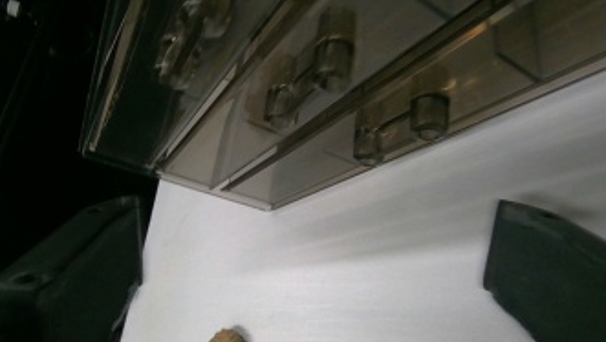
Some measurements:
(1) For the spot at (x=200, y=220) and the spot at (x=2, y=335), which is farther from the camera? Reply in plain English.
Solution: Farther: the spot at (x=200, y=220)
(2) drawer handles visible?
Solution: Yes.
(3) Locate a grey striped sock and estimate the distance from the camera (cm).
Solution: I can't tell, because I don't see any grey striped sock.
